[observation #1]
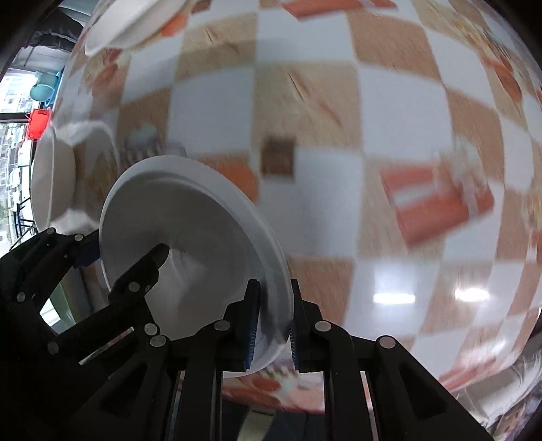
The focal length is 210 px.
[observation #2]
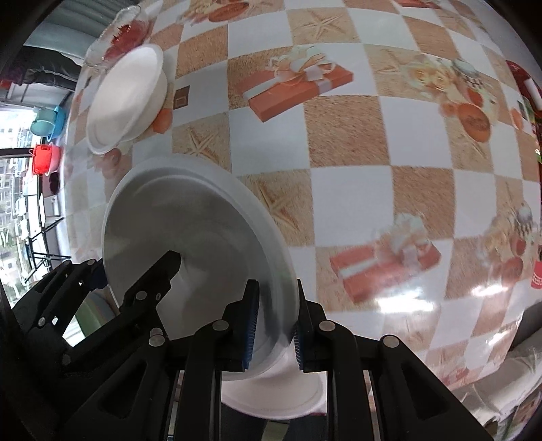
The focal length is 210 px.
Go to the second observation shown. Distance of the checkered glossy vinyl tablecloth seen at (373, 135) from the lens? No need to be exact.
Depth: 0.13 m.
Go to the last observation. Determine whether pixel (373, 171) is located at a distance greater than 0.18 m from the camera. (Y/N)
N
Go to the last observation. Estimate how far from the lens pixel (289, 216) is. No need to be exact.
Depth: 0.16 m.
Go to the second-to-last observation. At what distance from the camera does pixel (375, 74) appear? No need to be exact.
0.09 m or so.
